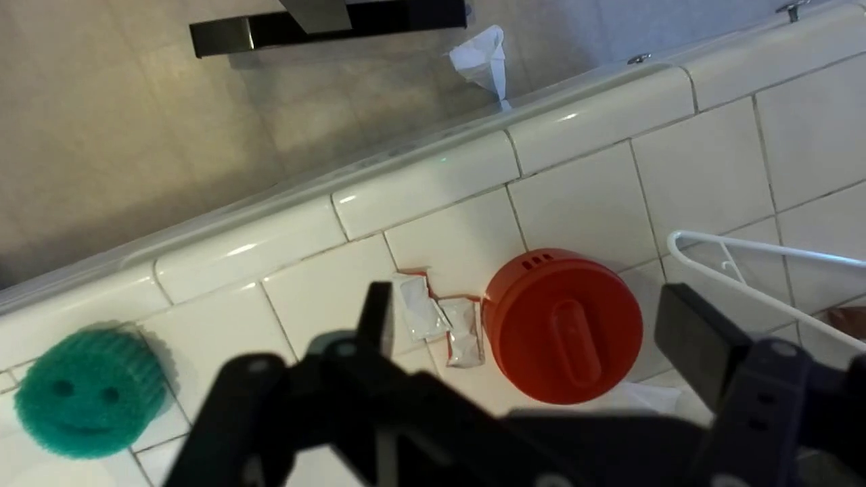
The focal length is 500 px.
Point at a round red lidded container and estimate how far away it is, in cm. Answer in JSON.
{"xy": [566, 331], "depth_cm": 37.7}
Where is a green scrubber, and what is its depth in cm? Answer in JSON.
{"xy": [90, 396], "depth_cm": 38.2}
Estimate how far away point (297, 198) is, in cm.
41.4
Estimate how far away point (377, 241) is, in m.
0.418
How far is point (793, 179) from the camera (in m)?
0.441
